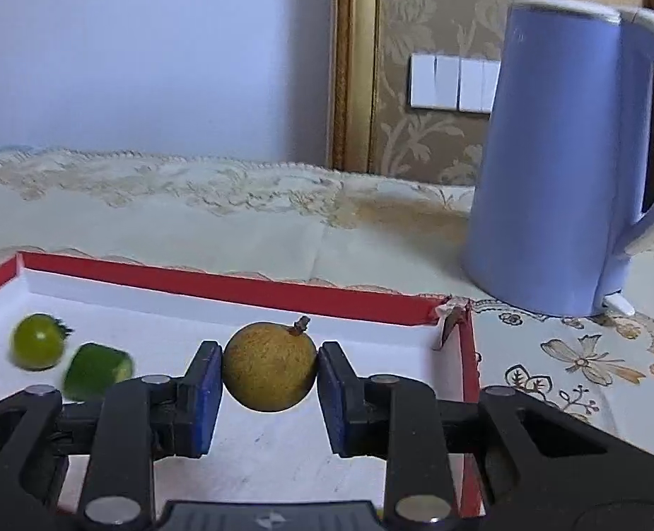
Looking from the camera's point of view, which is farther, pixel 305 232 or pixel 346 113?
pixel 346 113

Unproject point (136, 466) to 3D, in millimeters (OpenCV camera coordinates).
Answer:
(-26, 29, 67)

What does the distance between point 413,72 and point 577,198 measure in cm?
57.2

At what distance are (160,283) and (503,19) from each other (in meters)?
0.767

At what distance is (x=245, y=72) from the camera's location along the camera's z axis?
0.929 metres

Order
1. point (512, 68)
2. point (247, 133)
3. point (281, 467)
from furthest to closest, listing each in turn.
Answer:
point (247, 133) → point (512, 68) → point (281, 467)

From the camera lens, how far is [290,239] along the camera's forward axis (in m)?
0.482

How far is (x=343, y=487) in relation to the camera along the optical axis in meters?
0.234

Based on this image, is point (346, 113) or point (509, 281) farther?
point (346, 113)

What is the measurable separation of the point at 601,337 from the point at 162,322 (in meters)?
0.315

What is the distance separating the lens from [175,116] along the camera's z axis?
0.957m

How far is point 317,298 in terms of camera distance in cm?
33.4

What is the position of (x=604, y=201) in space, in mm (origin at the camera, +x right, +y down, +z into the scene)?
(202, -43, 343)

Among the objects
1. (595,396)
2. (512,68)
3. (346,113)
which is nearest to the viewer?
(595,396)

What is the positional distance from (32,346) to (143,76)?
0.787m

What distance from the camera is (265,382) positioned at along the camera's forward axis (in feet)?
0.408

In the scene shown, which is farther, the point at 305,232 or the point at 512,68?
the point at 305,232

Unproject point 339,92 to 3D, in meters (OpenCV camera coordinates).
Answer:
(0.023, -0.288, 0.855)

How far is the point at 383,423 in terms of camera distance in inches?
3.86

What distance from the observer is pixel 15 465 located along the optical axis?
0.199ft

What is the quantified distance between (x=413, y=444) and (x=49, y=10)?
1.084 metres

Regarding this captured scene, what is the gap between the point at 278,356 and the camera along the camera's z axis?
12.7cm

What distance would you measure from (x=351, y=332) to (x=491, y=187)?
0.555ft
